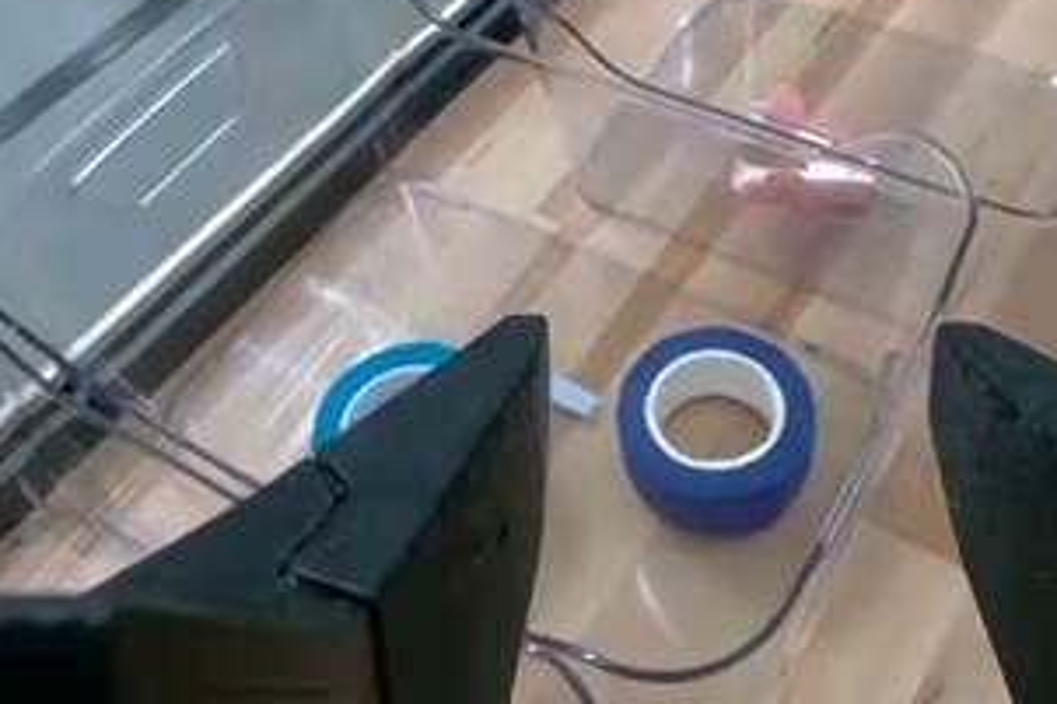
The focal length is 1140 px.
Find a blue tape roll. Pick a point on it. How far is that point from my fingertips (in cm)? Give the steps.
Where the fingertips would meet: at (749, 394), depth ~ 11.0 cm
Blue tape roll: at (719, 499), depth ~ 33.9 cm
Ahead = object depth - fingertip depth = 33.9 - 11.0 = 22.9 cm
Right of the fingertips ~ 1.2 cm
Down from the fingertips ~ 7.1 cm
Total distance = sqrt(ahead**2 + right**2 + down**2) = sqrt(22.9**2 + 1.2**2 + 7.1**2) = 24.0 cm
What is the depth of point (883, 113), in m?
0.476
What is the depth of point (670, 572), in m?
0.352
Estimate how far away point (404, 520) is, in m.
0.067
